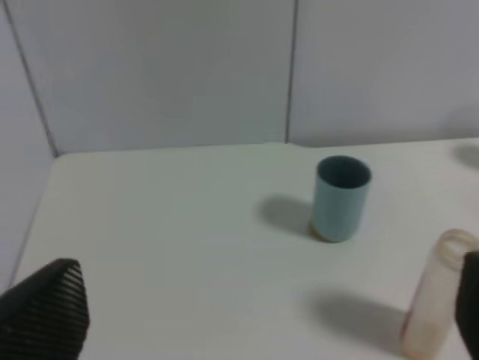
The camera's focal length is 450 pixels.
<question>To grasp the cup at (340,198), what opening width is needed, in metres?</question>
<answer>0.06</answer>
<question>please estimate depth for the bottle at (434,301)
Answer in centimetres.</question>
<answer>42</answer>
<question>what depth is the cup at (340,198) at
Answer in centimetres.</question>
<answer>54</answer>
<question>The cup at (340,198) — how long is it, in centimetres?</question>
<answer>11</answer>
